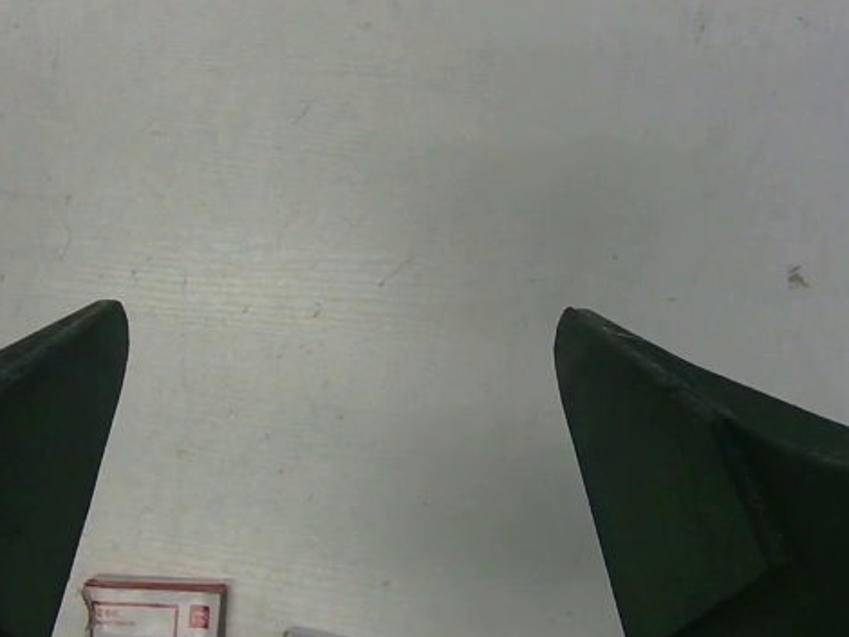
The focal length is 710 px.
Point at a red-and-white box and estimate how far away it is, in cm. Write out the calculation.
Location: (147, 619)
Edge pixels: (91, 619), (223, 619)
Size in the image = 223 - 91 = 132 px
Physical size ≈ 6.3 cm
Depth = focal length * physical size / size in the image = 710 * 6.3 / 132 = 33.9 cm
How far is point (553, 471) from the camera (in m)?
0.342
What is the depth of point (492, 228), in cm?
36.6
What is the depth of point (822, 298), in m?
0.351
